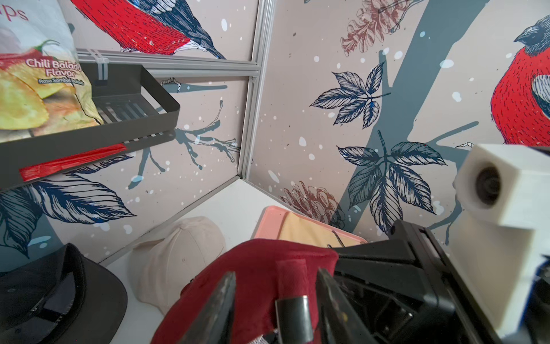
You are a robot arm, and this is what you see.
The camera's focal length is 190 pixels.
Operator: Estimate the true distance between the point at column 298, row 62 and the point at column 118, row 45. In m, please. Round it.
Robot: About 0.46 m.
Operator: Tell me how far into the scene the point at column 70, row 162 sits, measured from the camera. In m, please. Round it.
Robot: About 0.24 m.
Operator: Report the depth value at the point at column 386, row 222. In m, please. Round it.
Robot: About 0.65 m.
